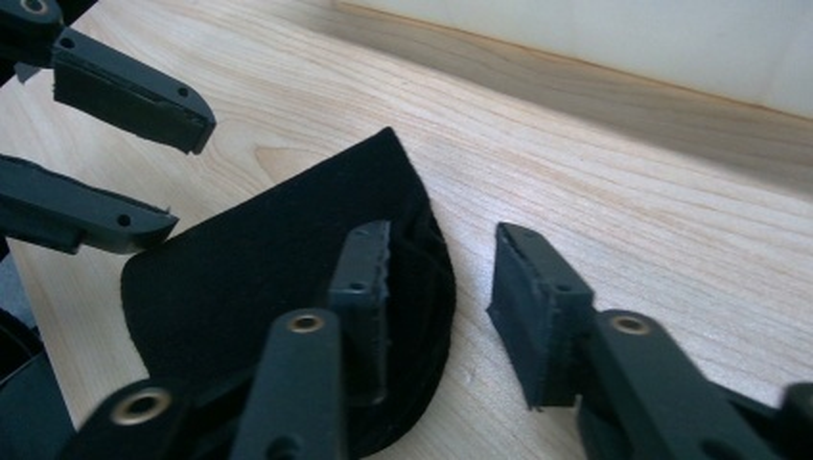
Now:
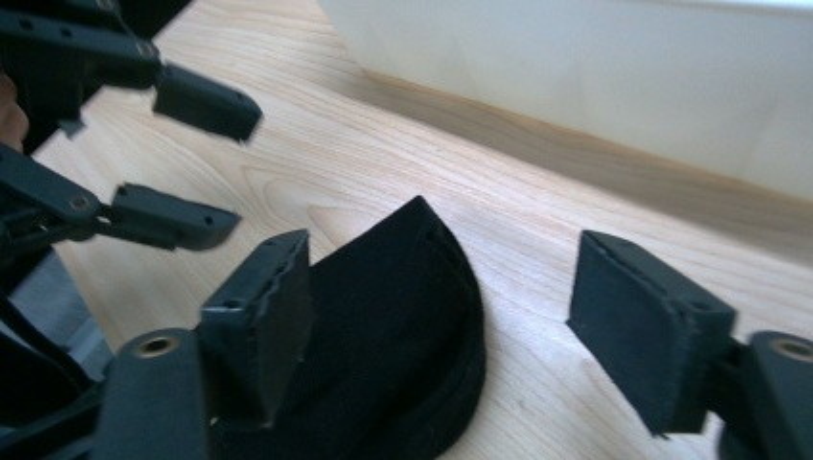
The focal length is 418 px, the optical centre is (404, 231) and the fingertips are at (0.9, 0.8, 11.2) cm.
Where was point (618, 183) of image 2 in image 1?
[610, 114]
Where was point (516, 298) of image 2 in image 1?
[477, 246]
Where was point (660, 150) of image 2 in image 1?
[664, 72]
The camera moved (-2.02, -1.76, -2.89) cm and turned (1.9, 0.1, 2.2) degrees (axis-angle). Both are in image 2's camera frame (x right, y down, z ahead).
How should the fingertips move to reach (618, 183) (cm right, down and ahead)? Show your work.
Same point in image 1: (610, 114)
Lens distortion: small
With the camera's turn undone = (610, 114) rotated by (-1.9, -0.1, -2.2) degrees = (603, 121)
Disparity in y = 121 - 183 = -62 px
Pixels from centre = 121 - 231 = -110 px
Depth = (focal length · move down - pixels from centre · move ahead) / disparity = (418 · (-1.76) - (-110) · (-2.89)) / (-62) = (-735.68 - 317.9) / (-62) = -1053.58 / (-62) = 17.0 cm
Right of the camera = (x - centre x) · depth / focal length = (618 - 404) · 17.0 / 418 = 8.7 cm
Down from the camera = (y - centre y) · depth / focal length = (183 - 231) · 17.0 / 418 = -2.0 cm
Offset = (right, down, depth) - fingertips = (8.7, -2.0, 17.0) - (0.9, 0.8, 11.2) = (7.8, -2.8, 5.8) cm
If I closed now, would that point be between the fingertips? no
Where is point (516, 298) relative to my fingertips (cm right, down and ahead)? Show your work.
Same point in image 1: (477, 246)
Lens distortion: small
With the camera's turn undone = (477, 246) rotated by (-1.9, -0.1, -2.2) degrees = (477, 257)
Disparity in y = 257 - 298 = -41 px
Pixels from centre = 257 - 231 = 26 px
Depth = (focal length · move down - pixels from centre · move ahead) / disparity = (418 · (-1.76) - 26 · (-2.89)) / (-41) = (-735.68 - (-75.14)) / (-41) = -660.54 / (-41) = 16.1 cm
Right of the camera = (x - centre x) · depth / focal length = (516 - 404) · 16.1 / 418 = 4.3 cm
Down from the camera = (y - centre y) · depth / focal length = (298 - 231) · 16.1 / 418 = 2.6 cm
Offset = (right, down, depth) - fingertips = (4.3, 2.6, 16.1) - (0.9, 0.8, 11.2) = (3.4, 1.8, 4.9) cm
If I closed now, would that point be between the fingertips? no
